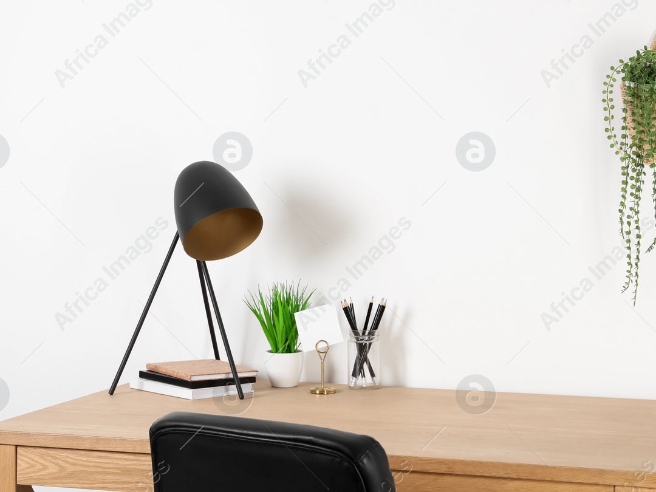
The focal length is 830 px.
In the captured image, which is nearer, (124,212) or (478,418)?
(478,418)

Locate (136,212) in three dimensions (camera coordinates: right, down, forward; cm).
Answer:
(-55, -9, 241)

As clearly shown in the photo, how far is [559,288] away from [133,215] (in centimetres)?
121

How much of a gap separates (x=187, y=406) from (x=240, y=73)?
3.09ft

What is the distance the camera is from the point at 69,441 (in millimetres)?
1649

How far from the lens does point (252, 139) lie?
2320 mm

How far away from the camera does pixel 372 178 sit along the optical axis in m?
2.20

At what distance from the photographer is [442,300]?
2.14 meters

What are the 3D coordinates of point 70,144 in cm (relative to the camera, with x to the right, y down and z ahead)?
(-76, -30, 248)

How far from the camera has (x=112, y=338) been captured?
2.45 m

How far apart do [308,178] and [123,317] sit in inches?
27.2

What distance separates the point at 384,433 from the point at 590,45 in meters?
1.06

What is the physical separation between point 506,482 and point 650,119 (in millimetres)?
871

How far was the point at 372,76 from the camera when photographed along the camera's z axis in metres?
2.20

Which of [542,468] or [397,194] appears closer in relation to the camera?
[542,468]

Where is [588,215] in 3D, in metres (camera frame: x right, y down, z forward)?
(0.63, -0.07, 1.99)

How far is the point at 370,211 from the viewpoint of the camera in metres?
2.20

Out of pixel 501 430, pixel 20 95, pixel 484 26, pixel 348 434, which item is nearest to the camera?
pixel 348 434

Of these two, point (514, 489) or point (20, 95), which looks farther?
point (20, 95)

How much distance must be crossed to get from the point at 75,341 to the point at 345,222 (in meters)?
0.91

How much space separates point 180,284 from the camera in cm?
238

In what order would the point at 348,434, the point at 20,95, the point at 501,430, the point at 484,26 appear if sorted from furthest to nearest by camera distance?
the point at 20,95, the point at 484,26, the point at 501,430, the point at 348,434

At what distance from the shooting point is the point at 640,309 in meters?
1.95
